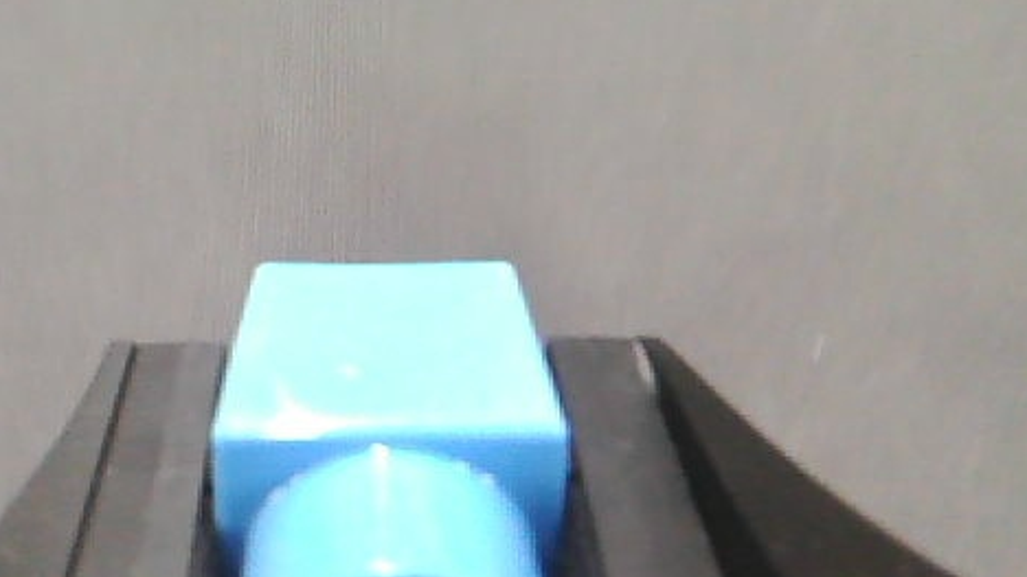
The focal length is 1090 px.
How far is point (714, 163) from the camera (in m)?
0.36
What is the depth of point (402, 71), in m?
0.39
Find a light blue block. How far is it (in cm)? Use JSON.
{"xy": [418, 358], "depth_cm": 10.4}
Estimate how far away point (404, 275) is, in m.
0.12
